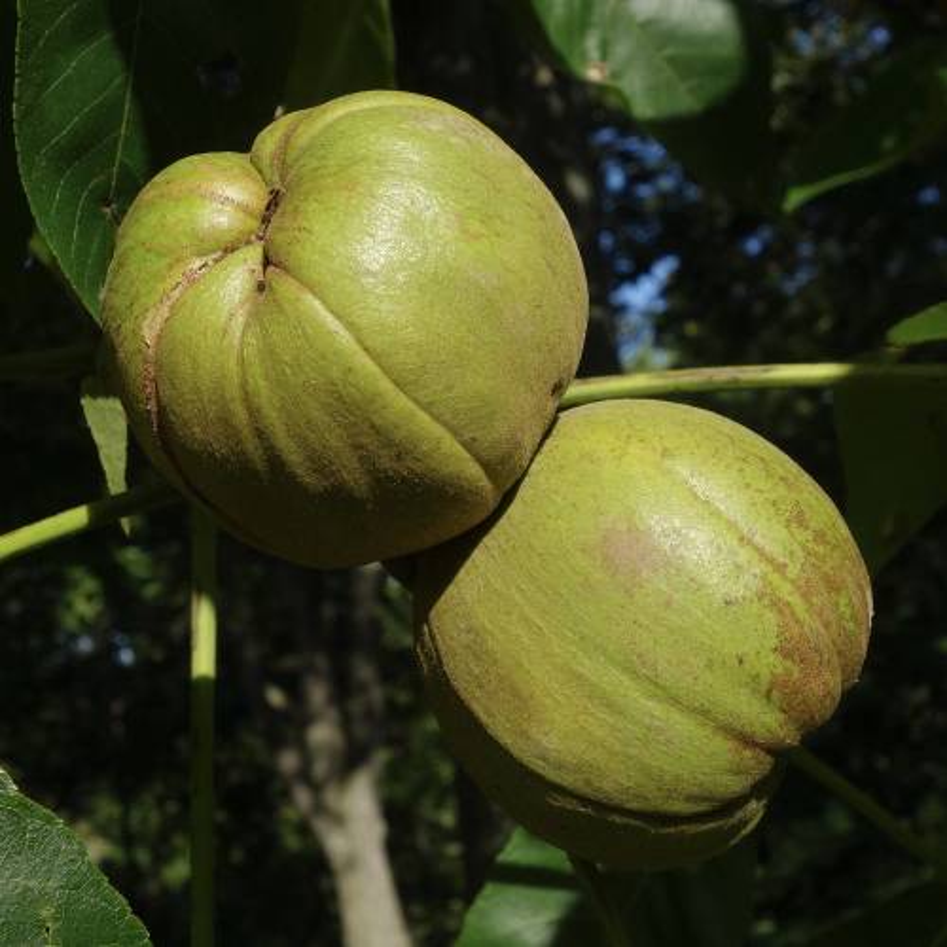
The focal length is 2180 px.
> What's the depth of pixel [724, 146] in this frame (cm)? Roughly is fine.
27
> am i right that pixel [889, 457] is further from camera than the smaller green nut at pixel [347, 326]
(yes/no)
yes
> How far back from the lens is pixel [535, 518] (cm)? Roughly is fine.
21
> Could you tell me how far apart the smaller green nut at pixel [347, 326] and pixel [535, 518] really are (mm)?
28
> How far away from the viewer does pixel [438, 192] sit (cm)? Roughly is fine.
20
